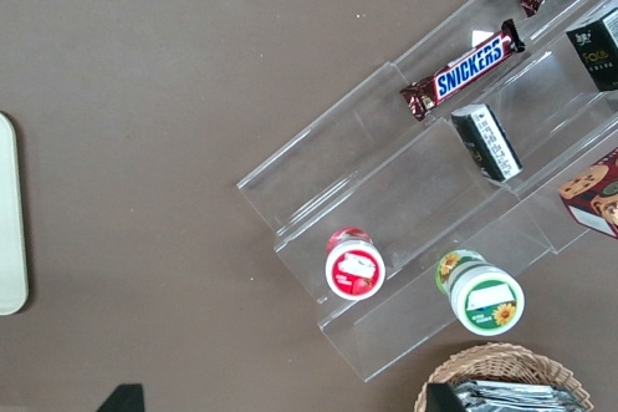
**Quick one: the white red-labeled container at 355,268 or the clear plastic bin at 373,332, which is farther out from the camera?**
the clear plastic bin

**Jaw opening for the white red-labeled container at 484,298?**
4.6 cm

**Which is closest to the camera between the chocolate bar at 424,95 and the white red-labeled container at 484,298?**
the white red-labeled container

